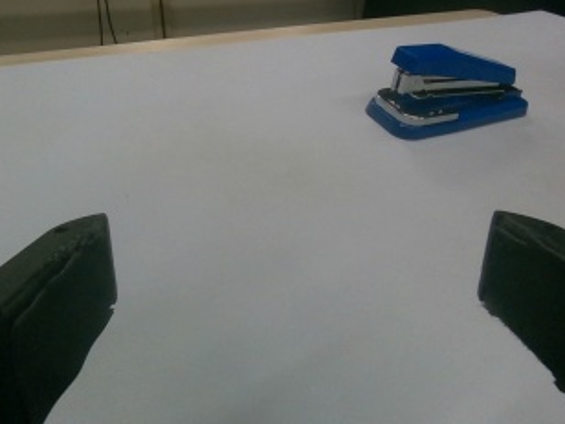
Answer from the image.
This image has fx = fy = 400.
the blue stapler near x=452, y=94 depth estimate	30.5 centimeters
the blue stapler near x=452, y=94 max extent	11.6 centimeters
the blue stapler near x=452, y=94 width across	6.5 centimeters
